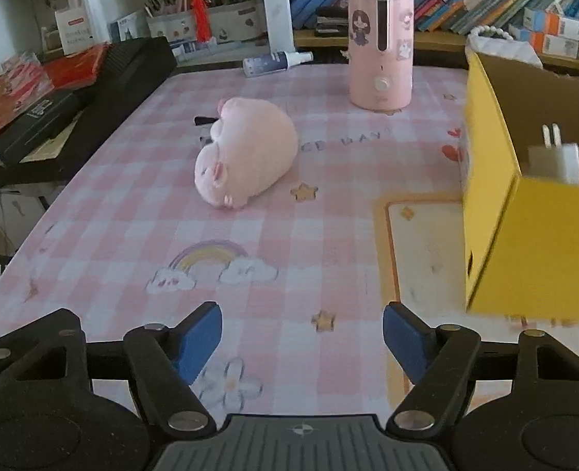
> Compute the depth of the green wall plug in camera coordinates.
Not in view.
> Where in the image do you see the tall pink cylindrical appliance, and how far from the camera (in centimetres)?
column 379, row 47, 41.1 centimeters
